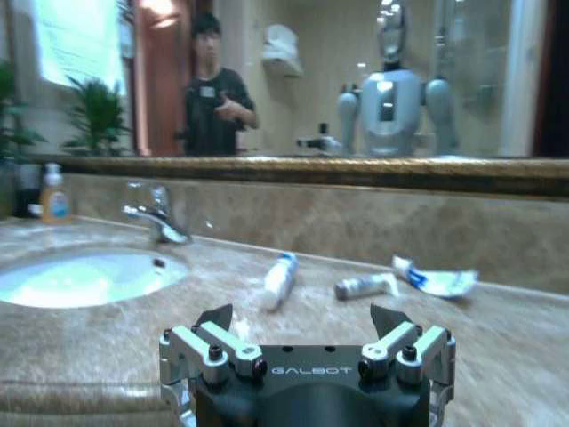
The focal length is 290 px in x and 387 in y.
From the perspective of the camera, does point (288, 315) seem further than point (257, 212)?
No

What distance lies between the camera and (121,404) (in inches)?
11.58

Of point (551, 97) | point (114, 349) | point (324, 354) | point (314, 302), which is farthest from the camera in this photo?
point (551, 97)

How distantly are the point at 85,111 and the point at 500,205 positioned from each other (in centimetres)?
154.3

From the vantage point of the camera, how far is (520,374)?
31.8 centimetres

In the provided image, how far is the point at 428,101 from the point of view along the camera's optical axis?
1.354 meters

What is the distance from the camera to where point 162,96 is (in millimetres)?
2612

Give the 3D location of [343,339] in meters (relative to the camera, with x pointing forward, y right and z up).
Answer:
(0.376, 0.074, -0.116)

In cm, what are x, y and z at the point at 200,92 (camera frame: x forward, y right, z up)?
(182.0, -54.4, 60.3)

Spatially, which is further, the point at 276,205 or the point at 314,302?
the point at 276,205

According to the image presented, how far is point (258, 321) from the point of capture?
41.5cm

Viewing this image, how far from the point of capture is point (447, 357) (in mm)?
152

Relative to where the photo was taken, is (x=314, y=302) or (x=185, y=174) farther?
(x=185, y=174)

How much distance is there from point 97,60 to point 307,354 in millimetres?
2067

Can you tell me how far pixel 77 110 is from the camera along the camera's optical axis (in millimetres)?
1314

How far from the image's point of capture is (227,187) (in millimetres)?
803

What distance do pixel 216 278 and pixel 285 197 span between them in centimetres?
24.4

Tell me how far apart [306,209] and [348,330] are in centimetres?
33.5

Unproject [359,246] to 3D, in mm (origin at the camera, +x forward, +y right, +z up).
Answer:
(652, 164, -46)

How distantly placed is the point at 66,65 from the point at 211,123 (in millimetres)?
806

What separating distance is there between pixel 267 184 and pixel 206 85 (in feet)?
4.292

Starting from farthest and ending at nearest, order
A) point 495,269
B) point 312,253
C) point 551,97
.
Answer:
point 551,97 → point 312,253 → point 495,269

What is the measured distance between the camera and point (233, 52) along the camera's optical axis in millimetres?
2423
